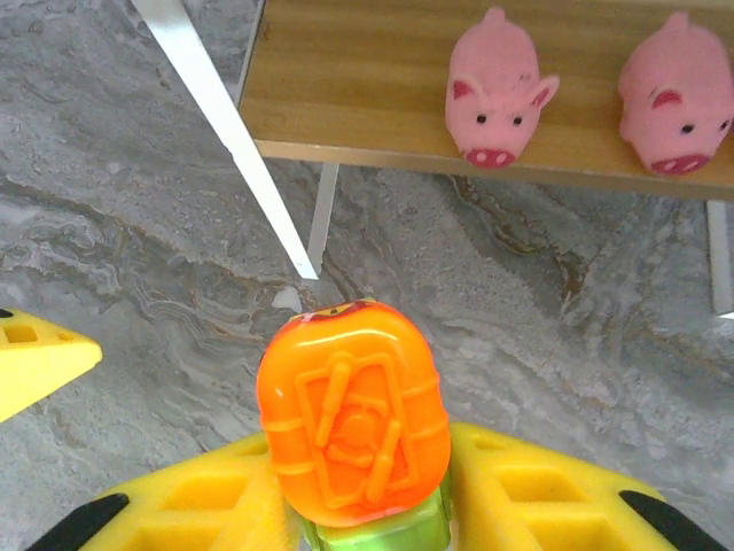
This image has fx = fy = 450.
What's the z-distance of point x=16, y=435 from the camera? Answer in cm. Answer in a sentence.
Point x=16, y=435 is at a depth of 29.6 centimetres.

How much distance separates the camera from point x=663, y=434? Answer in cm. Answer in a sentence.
In camera coordinates, point x=663, y=434 has a depth of 28.1 centimetres.

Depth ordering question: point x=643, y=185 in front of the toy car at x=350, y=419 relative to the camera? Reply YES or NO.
NO

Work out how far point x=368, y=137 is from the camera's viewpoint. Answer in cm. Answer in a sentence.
Along the camera's viewing axis, point x=368, y=137 is 16.5 centimetres out.

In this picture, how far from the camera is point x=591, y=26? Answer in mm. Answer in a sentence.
Measured from the camera, point x=591, y=26 is 175 millimetres away.

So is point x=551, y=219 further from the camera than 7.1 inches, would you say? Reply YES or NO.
YES

